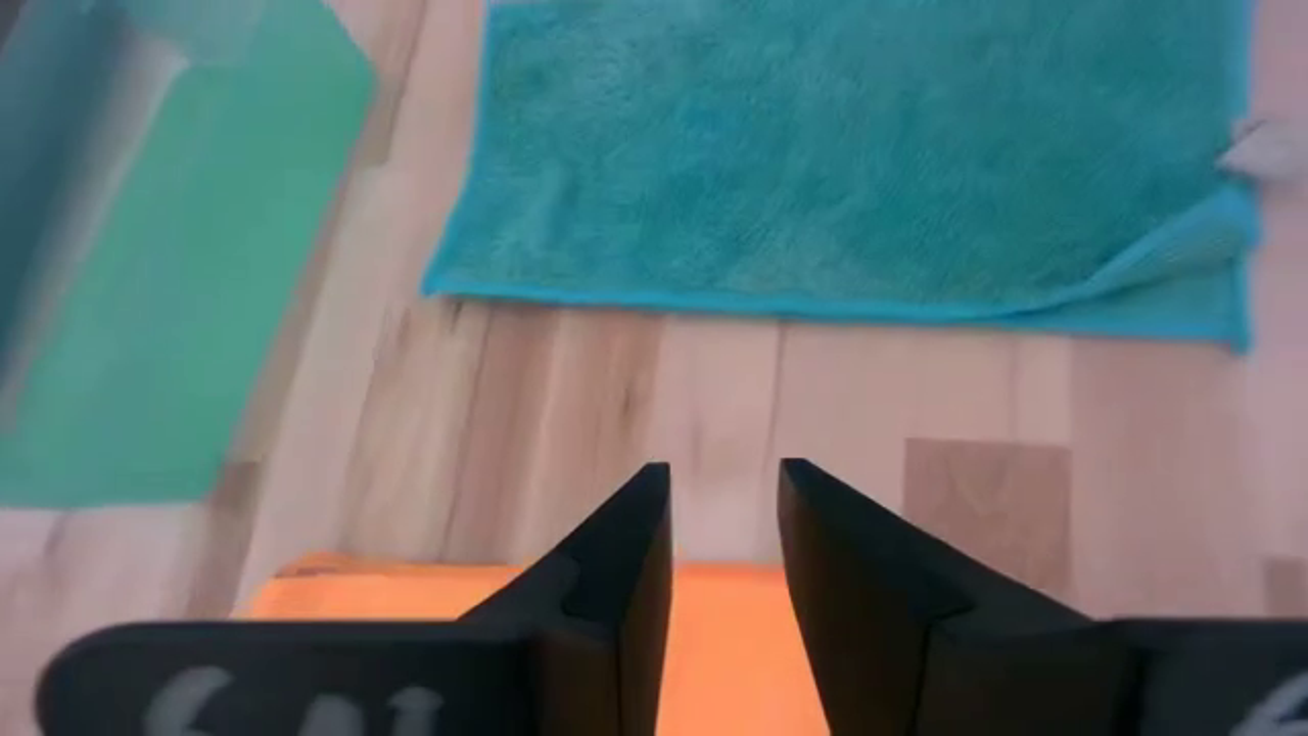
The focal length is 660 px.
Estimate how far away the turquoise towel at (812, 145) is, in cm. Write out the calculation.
Physical size ≈ 29.0 cm
Opposite edges: (479, 123), (1219, 173)
Apparent size = √((1219 - 479)² + (173 - 123)²) = 742 px
Depth = focal length × physical size / apparent size = 660 × 29.0 / 742 = 25.8 cm
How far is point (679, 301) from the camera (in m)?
0.256
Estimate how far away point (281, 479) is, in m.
0.294
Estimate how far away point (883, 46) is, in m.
0.258
